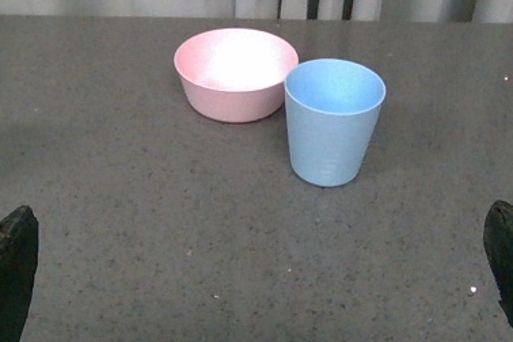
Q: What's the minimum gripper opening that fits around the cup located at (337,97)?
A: Around 6.5 centimeters
